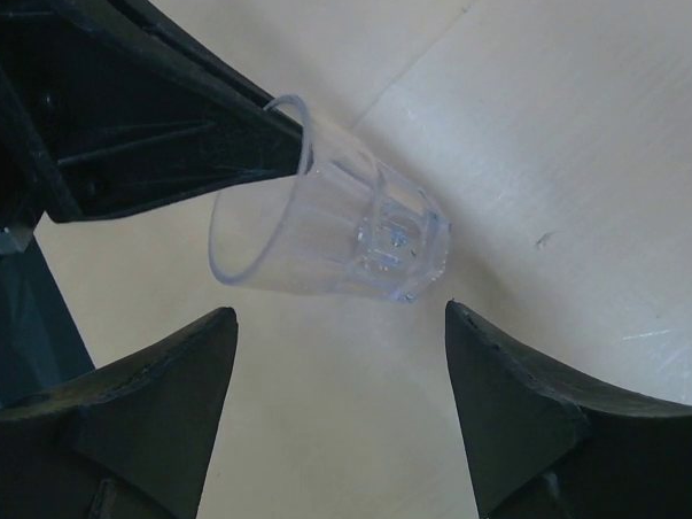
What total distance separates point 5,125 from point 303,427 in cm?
23.8

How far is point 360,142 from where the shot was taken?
29.9 centimetres

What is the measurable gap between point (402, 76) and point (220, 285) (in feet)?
0.64

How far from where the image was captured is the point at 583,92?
0.24 m

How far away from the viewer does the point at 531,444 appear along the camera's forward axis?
76mm

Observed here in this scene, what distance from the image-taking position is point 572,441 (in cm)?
6.2

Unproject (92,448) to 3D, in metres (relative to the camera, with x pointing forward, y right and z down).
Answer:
(0.069, -0.039, 0.029)

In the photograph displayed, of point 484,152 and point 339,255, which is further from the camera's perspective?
point 484,152

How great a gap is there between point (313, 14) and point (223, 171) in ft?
0.71

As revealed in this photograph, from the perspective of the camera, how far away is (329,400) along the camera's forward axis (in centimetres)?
29.3

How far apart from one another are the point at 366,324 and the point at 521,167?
0.13 metres

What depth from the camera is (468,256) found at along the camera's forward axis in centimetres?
26.2

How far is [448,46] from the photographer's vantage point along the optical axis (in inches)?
10.95

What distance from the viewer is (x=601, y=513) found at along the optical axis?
60 mm

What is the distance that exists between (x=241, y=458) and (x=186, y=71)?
0.27m

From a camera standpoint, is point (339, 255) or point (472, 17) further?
point (472, 17)

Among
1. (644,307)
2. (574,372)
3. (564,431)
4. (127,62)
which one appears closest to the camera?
(564,431)

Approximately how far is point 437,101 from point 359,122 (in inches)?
2.09

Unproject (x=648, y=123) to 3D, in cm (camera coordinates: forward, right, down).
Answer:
(22.8, 15.6, -7.0)

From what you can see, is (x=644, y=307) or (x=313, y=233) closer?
(x=313, y=233)

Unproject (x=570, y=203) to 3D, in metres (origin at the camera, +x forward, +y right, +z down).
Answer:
(0.241, 0.121, -0.030)

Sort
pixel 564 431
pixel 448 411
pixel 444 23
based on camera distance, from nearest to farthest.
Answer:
pixel 564 431 < pixel 448 411 < pixel 444 23

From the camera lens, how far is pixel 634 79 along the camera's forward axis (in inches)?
9.13
